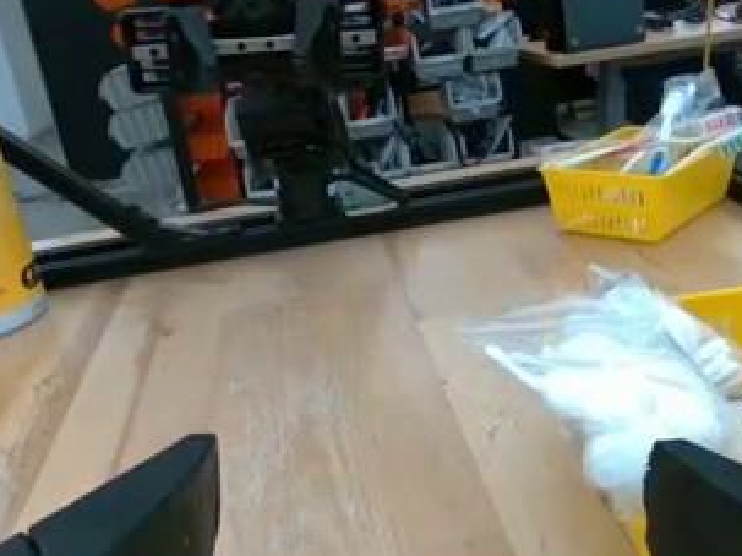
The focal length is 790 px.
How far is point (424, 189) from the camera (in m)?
0.792
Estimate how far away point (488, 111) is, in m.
2.320
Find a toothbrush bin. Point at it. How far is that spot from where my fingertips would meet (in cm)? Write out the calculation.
Where the fingertips would meet: at (425, 463), depth ≈ 10.9 cm
Toothbrush bin: at (608, 204), depth ≈ 62.5 cm
Ahead = object depth − fingertip depth = 62.5 − 10.9 = 51.6 cm
Right of the fingertips ≈ 19.5 cm
Down from the fingertips ≈ -11.6 cm
Distance = √(ahead² + right² + down²) = √(51.6² + 19.5² + (-11.6)²) = 56.4 cm
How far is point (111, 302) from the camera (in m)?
0.692
